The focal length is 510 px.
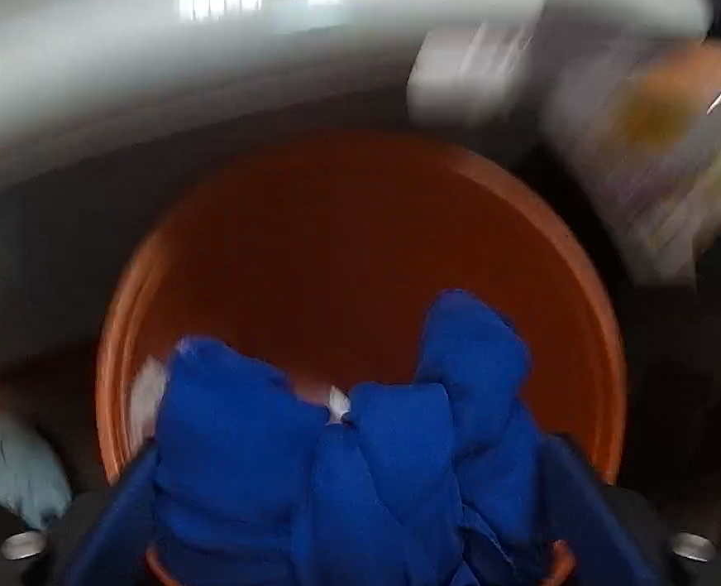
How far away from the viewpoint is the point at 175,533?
9.2cm

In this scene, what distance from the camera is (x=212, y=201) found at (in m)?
0.197

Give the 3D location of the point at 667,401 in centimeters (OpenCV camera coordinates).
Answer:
(22.3, 7.7, 31.4)

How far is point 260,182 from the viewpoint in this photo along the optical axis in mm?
205

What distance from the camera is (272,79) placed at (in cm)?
13.9

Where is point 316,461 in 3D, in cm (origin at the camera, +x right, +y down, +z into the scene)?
(-0.9, 3.4, 9.9)

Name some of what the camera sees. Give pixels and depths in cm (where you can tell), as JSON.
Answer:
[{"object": "crumpled blue cloth", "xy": [347, 467], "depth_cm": 9.7}, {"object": "orange bin", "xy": [356, 234], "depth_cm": 25.1}, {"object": "white table", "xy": [190, 45], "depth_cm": 13.0}, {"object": "light blue shoe", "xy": [18, 467]}]

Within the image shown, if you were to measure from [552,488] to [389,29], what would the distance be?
14.2cm

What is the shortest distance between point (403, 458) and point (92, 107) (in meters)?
0.122

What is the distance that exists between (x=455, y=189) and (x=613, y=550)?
0.174 metres

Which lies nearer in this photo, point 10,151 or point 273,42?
point 10,151

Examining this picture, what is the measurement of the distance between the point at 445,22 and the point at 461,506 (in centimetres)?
15.0

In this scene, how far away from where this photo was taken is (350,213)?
23.8cm

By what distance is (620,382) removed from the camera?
19.9cm

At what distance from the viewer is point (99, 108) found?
0.402 feet

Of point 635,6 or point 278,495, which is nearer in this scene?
point 278,495

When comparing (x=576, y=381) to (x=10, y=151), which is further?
(x=576, y=381)

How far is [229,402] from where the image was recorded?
102mm
